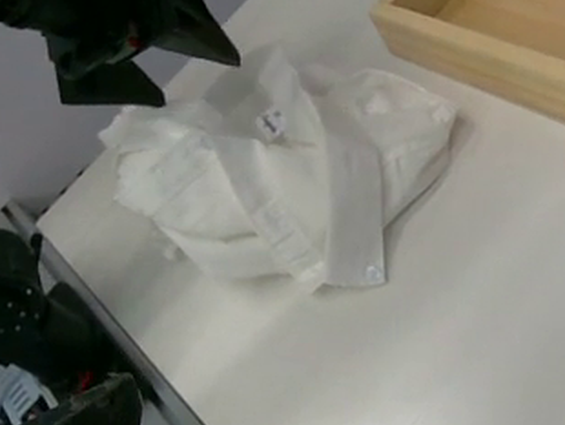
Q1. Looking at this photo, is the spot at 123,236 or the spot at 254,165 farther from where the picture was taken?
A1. spot at 123,236

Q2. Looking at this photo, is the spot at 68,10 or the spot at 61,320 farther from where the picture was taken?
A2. spot at 61,320

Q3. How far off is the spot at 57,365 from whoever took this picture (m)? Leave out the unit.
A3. 0.613

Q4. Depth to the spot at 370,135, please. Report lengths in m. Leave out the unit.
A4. 0.566

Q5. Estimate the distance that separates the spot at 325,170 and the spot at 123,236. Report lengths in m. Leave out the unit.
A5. 0.281

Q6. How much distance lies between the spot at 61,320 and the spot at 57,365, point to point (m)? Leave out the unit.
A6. 0.039

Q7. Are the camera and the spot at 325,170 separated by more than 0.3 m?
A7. yes

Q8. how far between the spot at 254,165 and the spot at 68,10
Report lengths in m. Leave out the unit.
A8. 0.162

